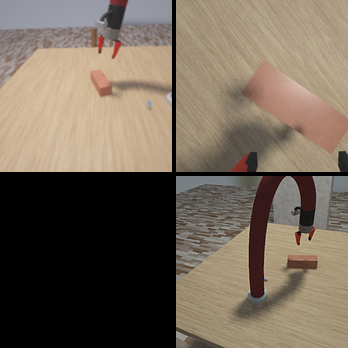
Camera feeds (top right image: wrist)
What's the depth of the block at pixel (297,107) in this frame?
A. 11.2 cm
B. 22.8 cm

B

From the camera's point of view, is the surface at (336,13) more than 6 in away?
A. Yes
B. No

A

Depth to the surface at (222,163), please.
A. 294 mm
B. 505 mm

A

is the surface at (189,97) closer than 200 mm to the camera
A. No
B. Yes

A

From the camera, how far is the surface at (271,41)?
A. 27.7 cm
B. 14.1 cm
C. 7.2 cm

A

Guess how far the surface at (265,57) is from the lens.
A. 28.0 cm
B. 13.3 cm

A

